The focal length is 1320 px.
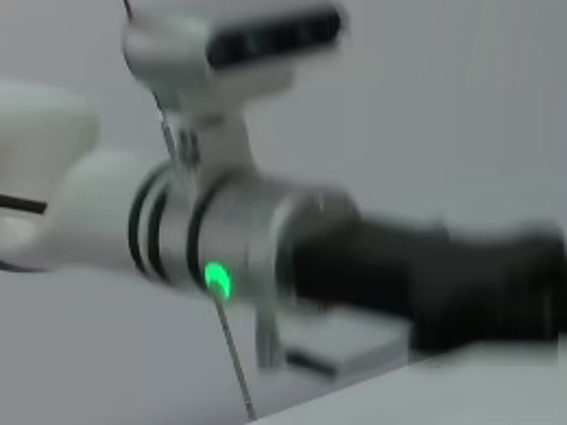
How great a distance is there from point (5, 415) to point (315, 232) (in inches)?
16.17

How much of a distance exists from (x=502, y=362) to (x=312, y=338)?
0.14 meters

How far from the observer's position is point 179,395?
2.971ft

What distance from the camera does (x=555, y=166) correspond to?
94.1 centimetres

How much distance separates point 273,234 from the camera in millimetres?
540

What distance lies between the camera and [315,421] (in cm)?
87.5

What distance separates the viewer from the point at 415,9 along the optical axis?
90.8 centimetres

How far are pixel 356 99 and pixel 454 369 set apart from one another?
0.20m

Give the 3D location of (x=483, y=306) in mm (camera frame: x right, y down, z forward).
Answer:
(74, 35, 490)

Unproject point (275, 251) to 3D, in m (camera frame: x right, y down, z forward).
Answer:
(-0.003, 0.016, 0.538)

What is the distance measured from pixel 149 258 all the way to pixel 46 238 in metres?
0.06

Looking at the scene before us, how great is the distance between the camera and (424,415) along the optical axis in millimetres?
826

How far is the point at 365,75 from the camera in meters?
0.91

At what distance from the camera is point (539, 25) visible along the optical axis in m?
0.93

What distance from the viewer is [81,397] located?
892mm

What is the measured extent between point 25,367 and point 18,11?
0.23 m

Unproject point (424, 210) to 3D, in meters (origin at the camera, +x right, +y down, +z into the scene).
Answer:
(0.099, -0.001, 0.930)

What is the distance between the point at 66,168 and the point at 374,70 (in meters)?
0.34
